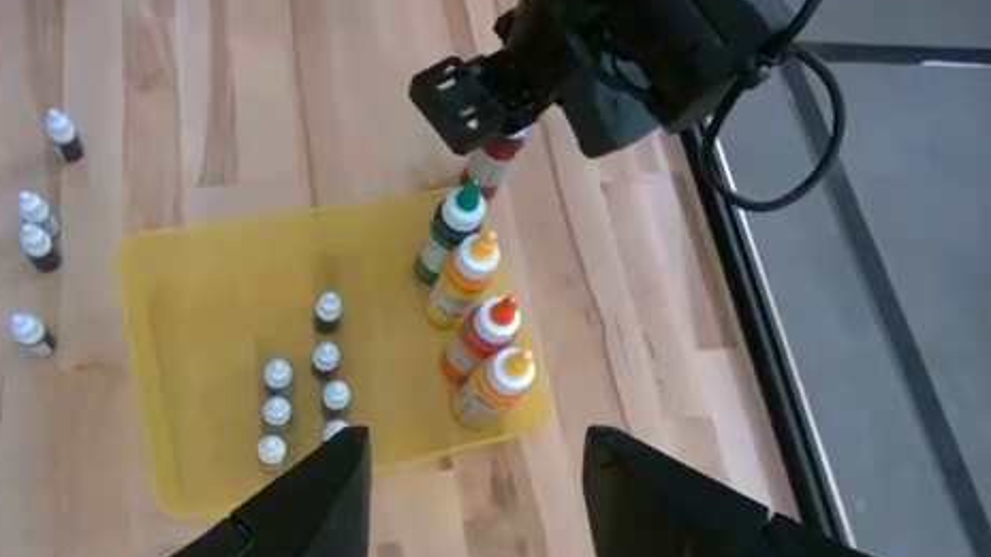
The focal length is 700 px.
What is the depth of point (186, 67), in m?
0.576
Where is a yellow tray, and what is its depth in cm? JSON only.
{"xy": [223, 282], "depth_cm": 51.6}
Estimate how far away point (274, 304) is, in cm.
51.9
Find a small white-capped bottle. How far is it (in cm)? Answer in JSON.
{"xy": [33, 336], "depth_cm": 44.6}
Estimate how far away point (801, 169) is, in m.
1.871
